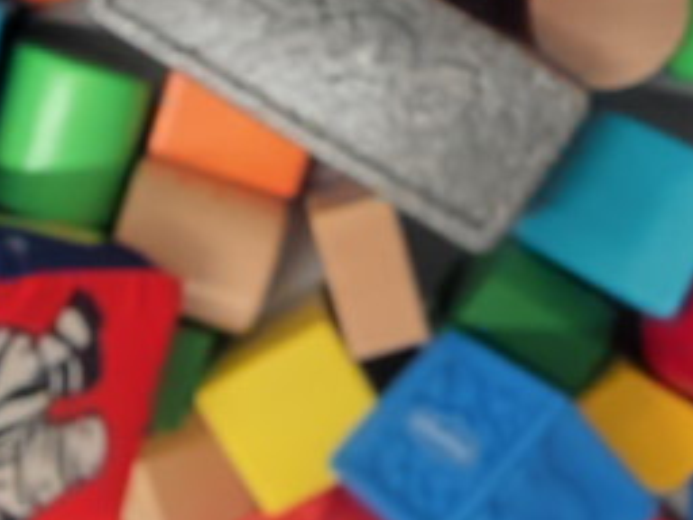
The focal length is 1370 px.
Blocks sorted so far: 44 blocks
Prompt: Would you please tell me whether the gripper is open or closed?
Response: The gripper isn't clearly visible

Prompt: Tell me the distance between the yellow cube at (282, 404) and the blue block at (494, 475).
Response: Around 7.0 cm, point to point.

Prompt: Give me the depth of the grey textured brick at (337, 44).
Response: Somewhere near 35.4 cm.

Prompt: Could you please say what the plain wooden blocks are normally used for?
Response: They are normally used as toys for stacking and building.

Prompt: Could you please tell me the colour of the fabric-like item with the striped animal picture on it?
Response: Mainly red

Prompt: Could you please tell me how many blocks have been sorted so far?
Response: 44 blocks

